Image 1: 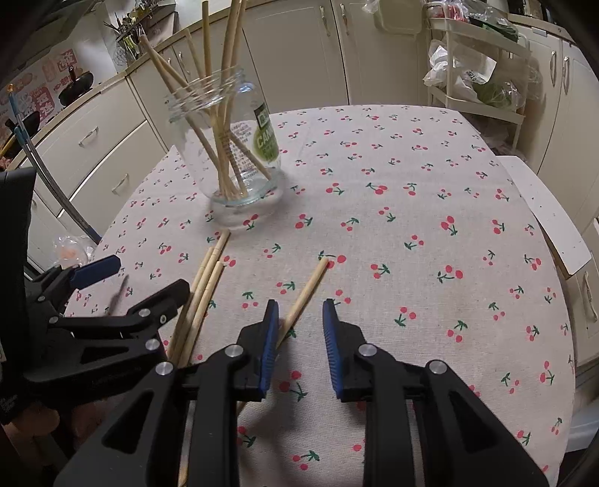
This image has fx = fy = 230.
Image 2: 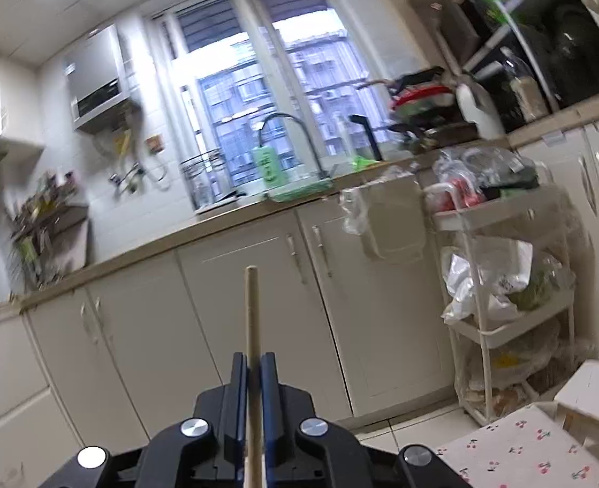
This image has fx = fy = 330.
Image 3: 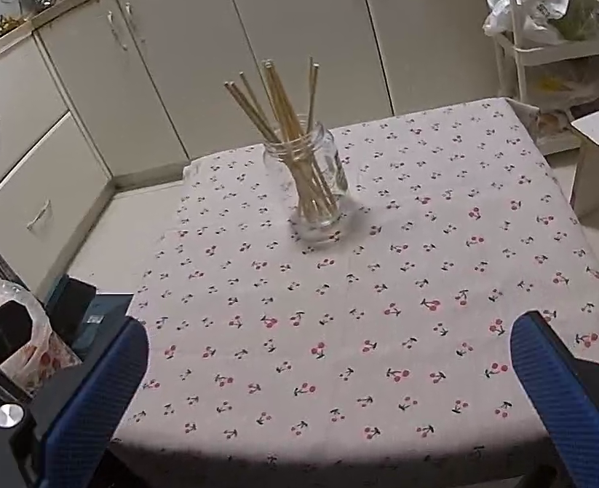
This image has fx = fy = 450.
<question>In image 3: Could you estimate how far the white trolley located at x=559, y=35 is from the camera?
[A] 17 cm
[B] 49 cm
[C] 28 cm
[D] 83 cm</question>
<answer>D</answer>
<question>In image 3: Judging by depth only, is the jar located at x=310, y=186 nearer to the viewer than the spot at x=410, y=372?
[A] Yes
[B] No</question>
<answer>B</answer>
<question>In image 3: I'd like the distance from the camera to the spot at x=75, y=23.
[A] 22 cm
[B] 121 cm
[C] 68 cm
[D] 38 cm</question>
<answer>B</answer>
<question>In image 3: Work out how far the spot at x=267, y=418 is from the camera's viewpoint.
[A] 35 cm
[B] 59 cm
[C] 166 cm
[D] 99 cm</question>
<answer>A</answer>
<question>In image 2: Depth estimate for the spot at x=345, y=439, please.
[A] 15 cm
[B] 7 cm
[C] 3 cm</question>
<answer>B</answer>
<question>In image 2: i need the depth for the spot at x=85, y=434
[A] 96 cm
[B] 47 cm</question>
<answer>A</answer>
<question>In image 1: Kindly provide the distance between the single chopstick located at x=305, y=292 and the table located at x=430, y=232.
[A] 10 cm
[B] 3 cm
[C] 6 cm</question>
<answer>A</answer>
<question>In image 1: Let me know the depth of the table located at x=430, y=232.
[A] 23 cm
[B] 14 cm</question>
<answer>B</answer>
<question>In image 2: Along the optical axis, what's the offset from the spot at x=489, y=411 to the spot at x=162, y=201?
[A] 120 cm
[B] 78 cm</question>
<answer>B</answer>
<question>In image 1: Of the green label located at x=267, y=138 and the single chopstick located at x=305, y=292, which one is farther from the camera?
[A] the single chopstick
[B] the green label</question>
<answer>B</answer>
